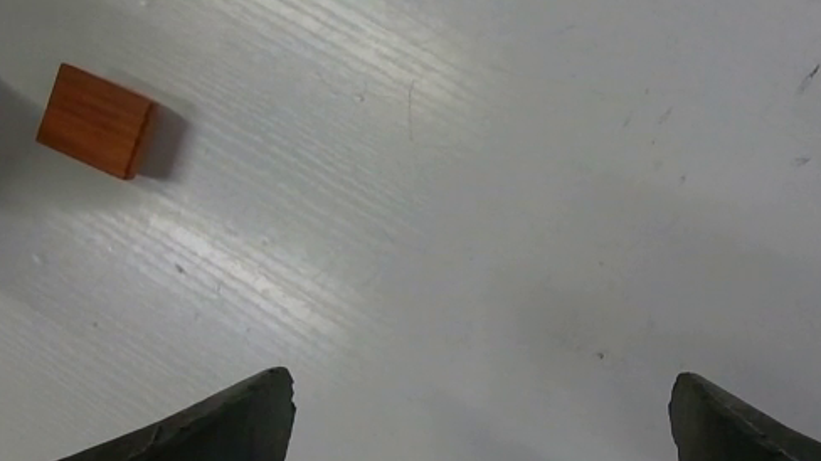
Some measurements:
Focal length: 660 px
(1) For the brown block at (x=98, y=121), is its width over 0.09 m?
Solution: nope
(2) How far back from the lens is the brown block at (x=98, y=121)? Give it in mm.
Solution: 229 mm
